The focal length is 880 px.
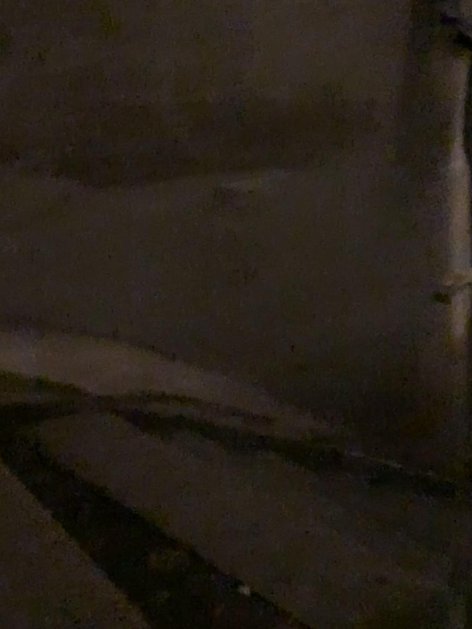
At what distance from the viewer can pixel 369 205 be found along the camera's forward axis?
3596 mm

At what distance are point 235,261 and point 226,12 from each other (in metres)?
0.98

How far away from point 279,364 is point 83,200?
110 centimetres

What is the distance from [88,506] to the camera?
247cm

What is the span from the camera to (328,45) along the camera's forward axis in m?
3.29

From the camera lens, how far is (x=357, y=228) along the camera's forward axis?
11.9 feet

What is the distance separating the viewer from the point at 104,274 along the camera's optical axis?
3.48 m

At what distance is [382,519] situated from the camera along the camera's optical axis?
2.87 metres

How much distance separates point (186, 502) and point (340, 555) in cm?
46

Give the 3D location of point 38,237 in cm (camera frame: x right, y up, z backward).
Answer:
(-75, 29, -337)

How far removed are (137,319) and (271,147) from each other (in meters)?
0.88

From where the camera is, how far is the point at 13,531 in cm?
217

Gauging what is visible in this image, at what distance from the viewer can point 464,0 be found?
10.9 feet

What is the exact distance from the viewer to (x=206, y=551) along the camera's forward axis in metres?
2.29

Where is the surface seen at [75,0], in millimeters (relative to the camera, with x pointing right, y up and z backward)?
(-561, 1097, -3040)

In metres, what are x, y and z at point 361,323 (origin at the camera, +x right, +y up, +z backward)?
(0.55, -0.04, -3.80)
